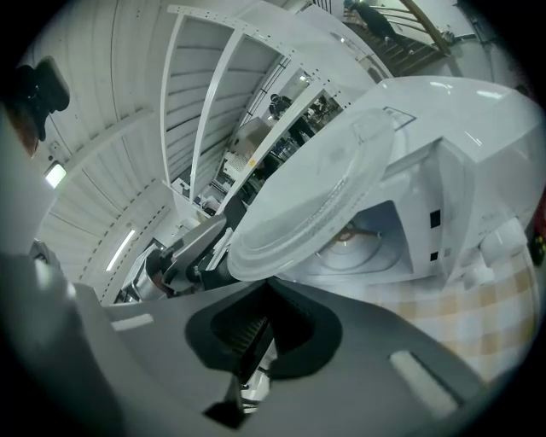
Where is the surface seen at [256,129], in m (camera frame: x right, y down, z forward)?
(-0.118, -0.710, 0.933)

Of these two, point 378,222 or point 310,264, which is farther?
point 310,264

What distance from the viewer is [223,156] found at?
1.557 metres

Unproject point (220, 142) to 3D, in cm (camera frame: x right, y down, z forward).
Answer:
(-51.4, -75.7, 116.4)

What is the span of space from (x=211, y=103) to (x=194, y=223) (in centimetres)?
441.3

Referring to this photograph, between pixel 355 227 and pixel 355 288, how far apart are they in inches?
5.65

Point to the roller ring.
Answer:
(354, 231)

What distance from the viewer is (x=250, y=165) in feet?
2.624

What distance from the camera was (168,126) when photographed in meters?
0.808

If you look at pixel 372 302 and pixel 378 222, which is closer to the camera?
pixel 372 302

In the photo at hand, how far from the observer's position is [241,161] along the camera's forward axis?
1190mm

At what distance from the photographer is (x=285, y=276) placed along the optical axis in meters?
0.327

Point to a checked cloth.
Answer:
(465,320)

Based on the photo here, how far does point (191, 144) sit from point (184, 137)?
24.4 centimetres

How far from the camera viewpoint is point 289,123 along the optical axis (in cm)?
51.8

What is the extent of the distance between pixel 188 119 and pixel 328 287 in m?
1.668

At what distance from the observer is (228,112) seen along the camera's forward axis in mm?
822

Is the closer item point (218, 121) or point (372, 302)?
point (372, 302)

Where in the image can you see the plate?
(316, 197)

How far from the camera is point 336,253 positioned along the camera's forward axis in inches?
11.35
